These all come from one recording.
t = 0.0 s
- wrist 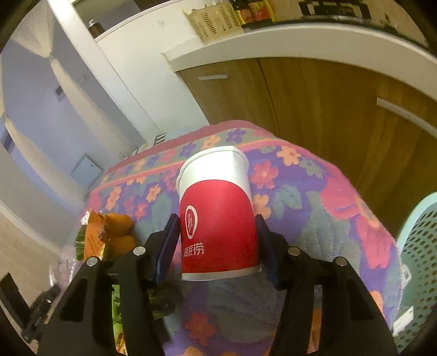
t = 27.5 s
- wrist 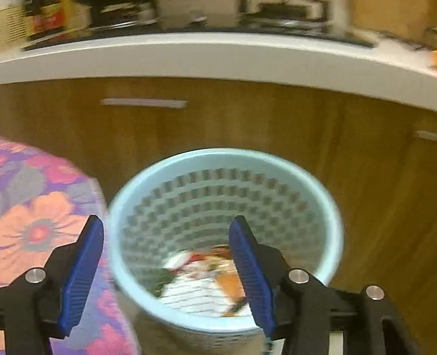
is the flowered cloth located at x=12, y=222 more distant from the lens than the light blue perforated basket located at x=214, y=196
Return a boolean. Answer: false
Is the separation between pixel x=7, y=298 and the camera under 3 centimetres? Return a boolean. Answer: false
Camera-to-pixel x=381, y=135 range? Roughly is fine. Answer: I'd say 36 centimetres.
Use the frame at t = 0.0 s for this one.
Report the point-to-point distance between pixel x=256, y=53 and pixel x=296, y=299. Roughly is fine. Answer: About 34 centimetres, straight-line.
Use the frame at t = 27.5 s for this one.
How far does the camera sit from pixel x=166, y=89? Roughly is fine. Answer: Roughly 39 centimetres.
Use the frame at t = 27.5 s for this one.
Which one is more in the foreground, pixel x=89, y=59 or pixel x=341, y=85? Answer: Looks like pixel x=341, y=85.
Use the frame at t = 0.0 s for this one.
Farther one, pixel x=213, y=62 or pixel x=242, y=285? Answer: The farther one is pixel x=213, y=62.
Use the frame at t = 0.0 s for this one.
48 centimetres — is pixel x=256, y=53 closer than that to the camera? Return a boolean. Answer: true
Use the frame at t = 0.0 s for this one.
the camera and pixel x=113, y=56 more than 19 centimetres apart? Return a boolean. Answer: true
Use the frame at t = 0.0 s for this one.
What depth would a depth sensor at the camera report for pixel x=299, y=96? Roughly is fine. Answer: Roughly 26 centimetres.
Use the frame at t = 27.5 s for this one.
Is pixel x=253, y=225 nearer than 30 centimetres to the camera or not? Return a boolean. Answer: false
